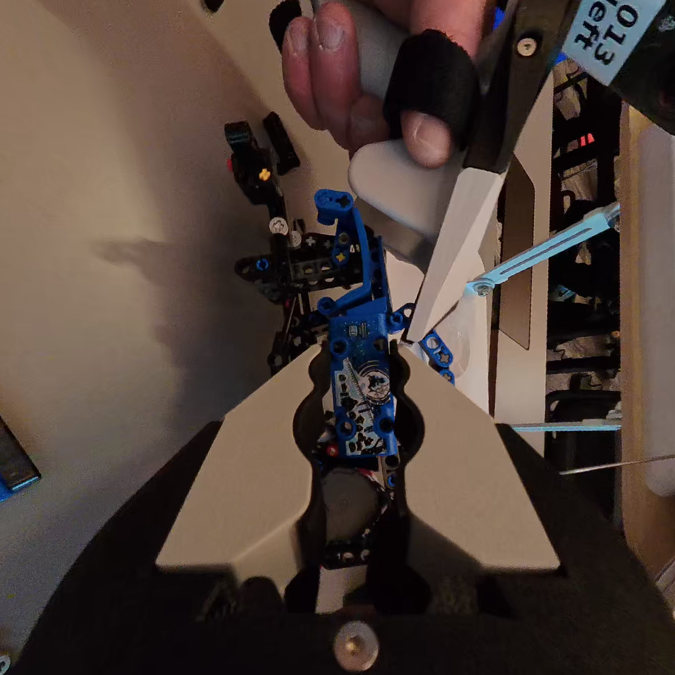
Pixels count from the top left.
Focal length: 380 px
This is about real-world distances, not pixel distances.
Measured point to point, pixel (404,373) and pixel (413,462) are 0.04 m apart.
Of pixel (404,373) and pixel (416,109), the more remote from the camera is pixel (416,109).
The range from the camera to pixel (413,462) is 0.08 m.
From pixel (64,391) to pixel (264,7) it is 0.25 m.
Pixel (138,312) lies at roughly 0.18 m from the camera.
The segment joining pixel (138,312) and pixel (416,109) has a length of 0.14 m.
Measured from the camera, the closer of pixel (64,391) and pixel (455,417) is pixel (455,417).
